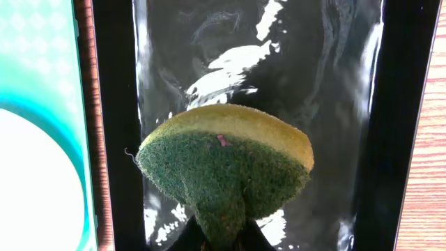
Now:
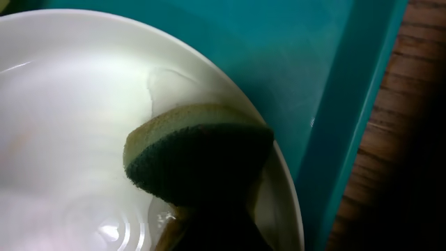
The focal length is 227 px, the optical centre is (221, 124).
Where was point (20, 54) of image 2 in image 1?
out of view
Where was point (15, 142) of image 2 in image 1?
out of view
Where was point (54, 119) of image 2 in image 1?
out of view
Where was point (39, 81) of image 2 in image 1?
out of view
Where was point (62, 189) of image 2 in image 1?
out of view
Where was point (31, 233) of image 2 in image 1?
out of view
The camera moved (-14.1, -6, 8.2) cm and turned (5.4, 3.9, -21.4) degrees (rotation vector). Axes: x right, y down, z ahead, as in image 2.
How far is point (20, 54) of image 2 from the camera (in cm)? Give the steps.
In image 1: out of view, so can't triangulate
Estimated depth ≈ 9.8 cm
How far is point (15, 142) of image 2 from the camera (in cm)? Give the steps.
In image 1: out of view, so can't triangulate
Estimated depth ≈ 10.7 cm
